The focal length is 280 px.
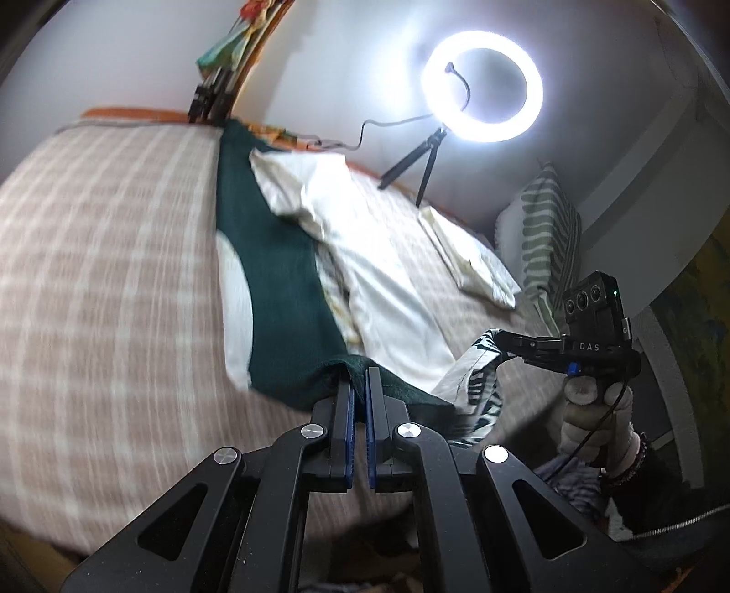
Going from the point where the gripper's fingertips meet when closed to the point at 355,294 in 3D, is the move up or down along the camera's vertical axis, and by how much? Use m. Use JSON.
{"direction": "up", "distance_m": 0.044}

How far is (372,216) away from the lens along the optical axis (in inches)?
17.42

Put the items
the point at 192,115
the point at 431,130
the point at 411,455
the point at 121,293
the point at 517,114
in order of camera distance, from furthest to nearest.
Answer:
the point at 431,130, the point at 517,114, the point at 192,115, the point at 121,293, the point at 411,455

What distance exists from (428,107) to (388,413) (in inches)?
26.00

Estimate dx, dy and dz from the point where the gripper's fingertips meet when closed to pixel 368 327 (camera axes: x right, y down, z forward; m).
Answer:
(0.010, -0.012, 0.139)

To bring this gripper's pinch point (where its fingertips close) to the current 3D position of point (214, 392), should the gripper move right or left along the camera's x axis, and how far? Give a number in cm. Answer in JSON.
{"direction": "left", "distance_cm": 9.3}

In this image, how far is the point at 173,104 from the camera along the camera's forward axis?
342mm

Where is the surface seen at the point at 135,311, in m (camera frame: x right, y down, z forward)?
(-0.159, 0.006, 0.153)

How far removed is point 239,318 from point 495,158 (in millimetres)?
818

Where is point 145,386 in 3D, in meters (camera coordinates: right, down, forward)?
(-0.133, 0.052, 0.132)

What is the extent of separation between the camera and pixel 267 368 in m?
0.185

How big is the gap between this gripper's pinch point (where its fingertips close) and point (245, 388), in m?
0.090

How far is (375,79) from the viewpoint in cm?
43.8

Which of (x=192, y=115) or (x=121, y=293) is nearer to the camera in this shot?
(x=121, y=293)

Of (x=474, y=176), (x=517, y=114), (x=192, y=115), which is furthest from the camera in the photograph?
(x=474, y=176)

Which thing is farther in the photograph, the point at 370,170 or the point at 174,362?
the point at 370,170

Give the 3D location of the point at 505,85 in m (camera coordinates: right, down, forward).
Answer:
(0.315, -0.467, 0.401)

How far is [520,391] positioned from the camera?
1.240 feet

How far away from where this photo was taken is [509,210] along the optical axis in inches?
32.86

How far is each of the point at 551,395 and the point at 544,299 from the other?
40.7cm

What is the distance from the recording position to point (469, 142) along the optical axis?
0.619 meters

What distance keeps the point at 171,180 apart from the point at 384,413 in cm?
32.4

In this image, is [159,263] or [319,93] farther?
[319,93]

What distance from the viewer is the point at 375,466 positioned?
6.9 centimetres

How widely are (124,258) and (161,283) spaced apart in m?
0.045

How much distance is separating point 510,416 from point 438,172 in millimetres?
629

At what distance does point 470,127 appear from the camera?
1.531 ft
